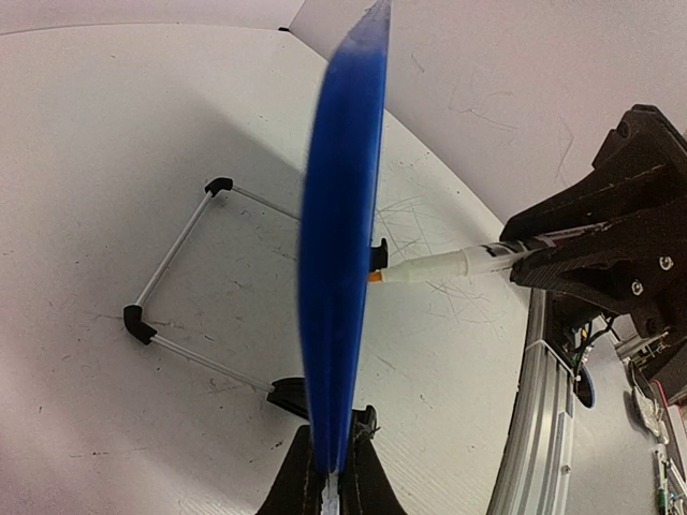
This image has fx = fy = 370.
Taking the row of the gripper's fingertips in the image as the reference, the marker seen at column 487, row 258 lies above it.
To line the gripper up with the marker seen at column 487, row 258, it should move 2.0in to the right and 1.4in up.
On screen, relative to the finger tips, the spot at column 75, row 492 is lower.
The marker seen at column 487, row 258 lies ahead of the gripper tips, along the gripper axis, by 1.6in.
